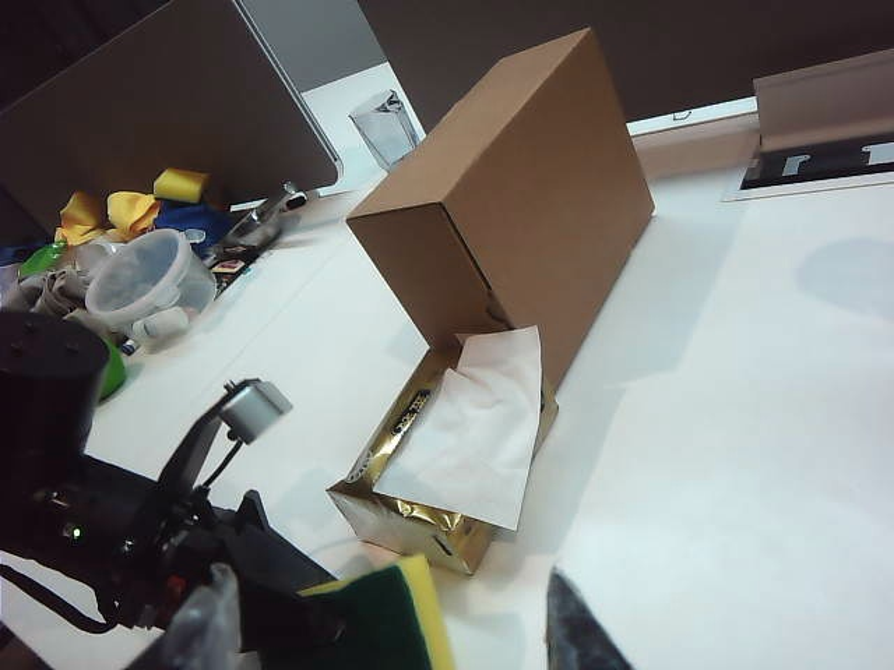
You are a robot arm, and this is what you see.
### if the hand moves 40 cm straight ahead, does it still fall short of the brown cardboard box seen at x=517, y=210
No

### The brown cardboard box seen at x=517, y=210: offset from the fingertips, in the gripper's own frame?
4.3 cm to the right, then 6.8 cm down, then 33.8 cm forward

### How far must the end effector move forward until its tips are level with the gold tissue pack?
20.6 cm

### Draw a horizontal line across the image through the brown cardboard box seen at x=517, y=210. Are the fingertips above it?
No

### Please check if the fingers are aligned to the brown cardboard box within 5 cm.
No

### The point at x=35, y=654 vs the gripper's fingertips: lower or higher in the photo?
Lower

